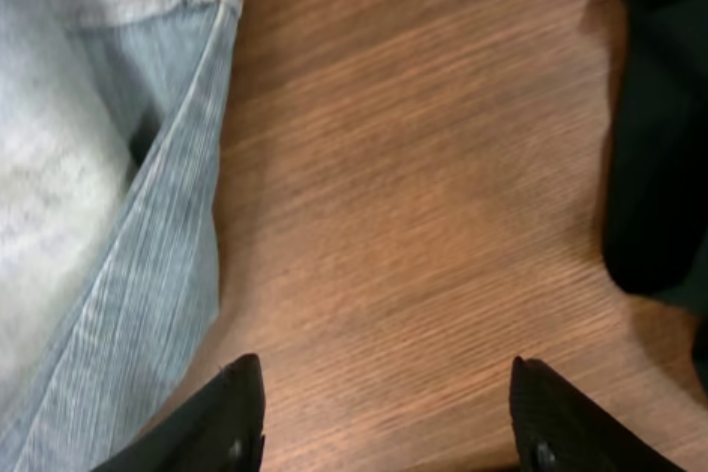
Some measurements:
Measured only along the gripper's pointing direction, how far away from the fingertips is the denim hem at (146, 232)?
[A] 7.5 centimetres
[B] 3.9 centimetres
A
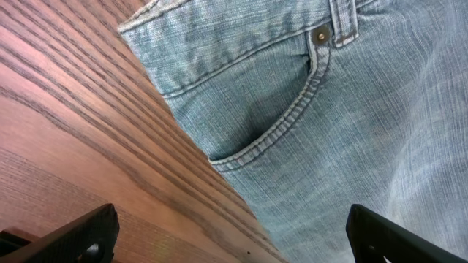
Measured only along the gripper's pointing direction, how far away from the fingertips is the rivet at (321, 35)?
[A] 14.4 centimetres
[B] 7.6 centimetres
B
